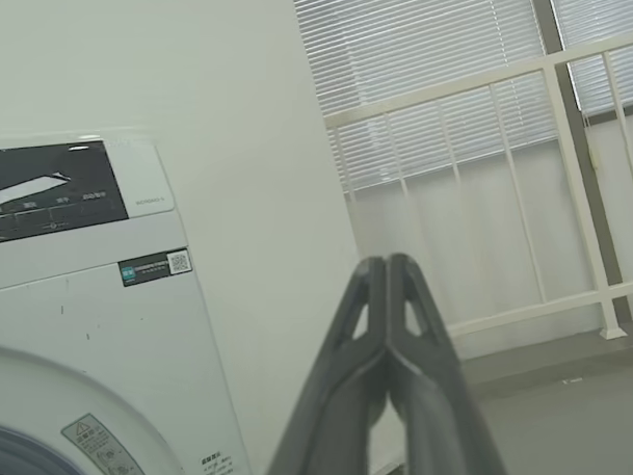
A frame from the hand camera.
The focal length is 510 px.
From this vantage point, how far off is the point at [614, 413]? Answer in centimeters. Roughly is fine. Roughly 135 cm.
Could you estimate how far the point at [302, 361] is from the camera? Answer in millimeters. Approximately 1262 mm.
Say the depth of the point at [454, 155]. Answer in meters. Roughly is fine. Close to 1.86 m.
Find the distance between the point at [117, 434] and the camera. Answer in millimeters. Approximately 506 mm.
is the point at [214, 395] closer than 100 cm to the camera yes
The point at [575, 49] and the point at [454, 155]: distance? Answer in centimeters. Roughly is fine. Roughly 55 cm in a straight line.
